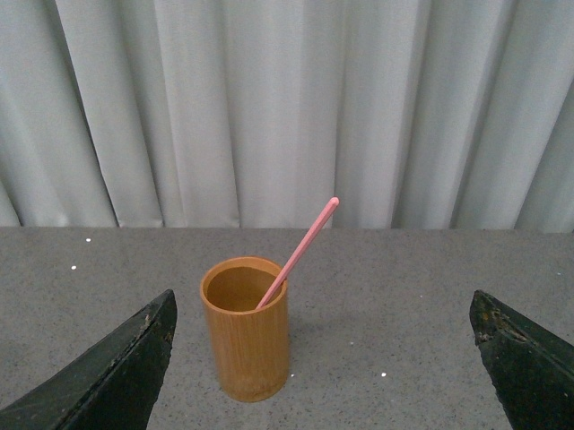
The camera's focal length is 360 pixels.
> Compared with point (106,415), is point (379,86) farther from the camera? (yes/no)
Yes
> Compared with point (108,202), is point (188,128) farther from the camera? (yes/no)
No
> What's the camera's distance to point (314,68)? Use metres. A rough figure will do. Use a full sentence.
Seen from the camera, point (314,68) lies at a depth of 0.51 metres.
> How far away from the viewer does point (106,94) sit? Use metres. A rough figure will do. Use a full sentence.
Looking through the camera, point (106,94) is about 0.51 metres away.
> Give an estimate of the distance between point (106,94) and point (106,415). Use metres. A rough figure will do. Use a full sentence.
The Euclidean distance from point (106,94) to point (106,415) measures 0.55 metres.
